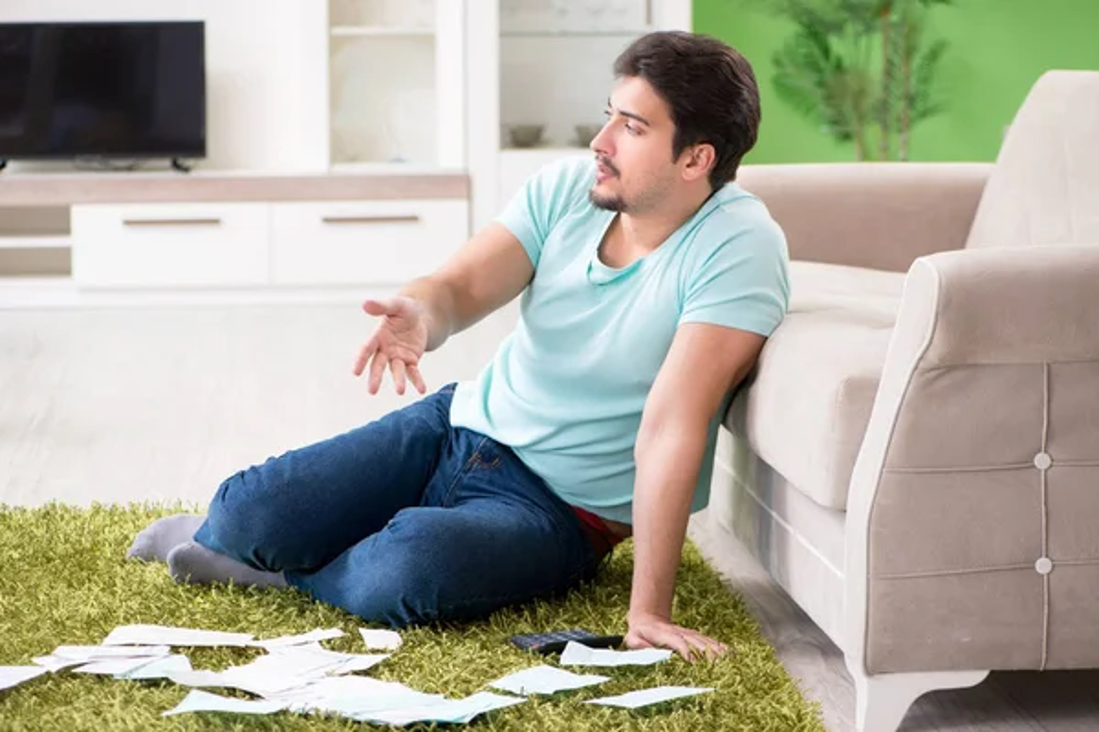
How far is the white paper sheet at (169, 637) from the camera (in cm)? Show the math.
Endpoints: (108, 634), (254, 638)
Actual span ≈ 20.5 cm
Span in the image = √((254 − 108)² + (638 − 634)²) = 146 px
Focal length ≈ 2540 px
Distance = focal length × actual span / span in the image = 2540 × 20.5 / 146 = 356.6 cm
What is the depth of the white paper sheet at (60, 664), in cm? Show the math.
Endpoints: (33, 659), (88, 661)
Actual span ≈ 7.4 cm
Span in the image = √((88 − 33)² + (661 − 659)²) = 55 px
Distance = focal length × actual span / span in the image = 2540 × 7.4 / 55 = 341.7 cm
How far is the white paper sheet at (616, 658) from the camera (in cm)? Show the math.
Endpoints: (561, 653), (670, 658)
Actual span ≈ 14.9 cm
Span in the image = √((670 − 561)² + (658 − 653)²) = 109 px
Distance = focal length × actual span / span in the image = 2540 × 14.9 / 109 = 347.2 cm
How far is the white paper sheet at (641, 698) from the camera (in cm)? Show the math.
Endpoints: (585, 701), (713, 689)
Actual span ≈ 16.9 cm
Span in the image = √((713 − 585)² + (701 − 689)²) = 129 px
Distance = focal length × actual span / span in the image = 2540 × 16.9 / 129 = 332.8 cm
